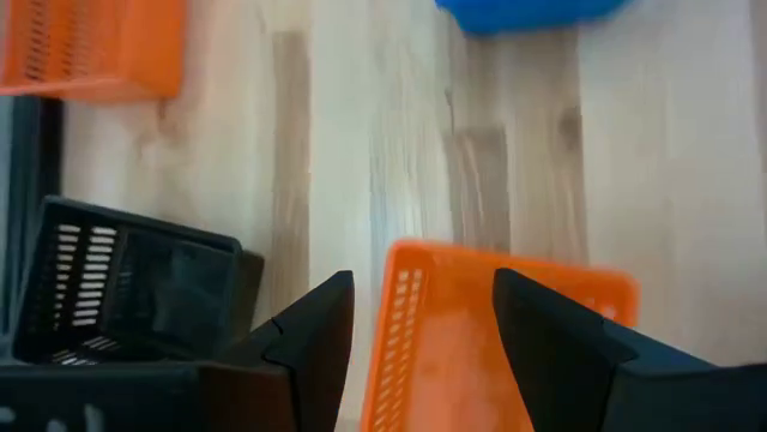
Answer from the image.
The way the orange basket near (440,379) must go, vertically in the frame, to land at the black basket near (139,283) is up.
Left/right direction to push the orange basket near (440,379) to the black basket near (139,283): left.
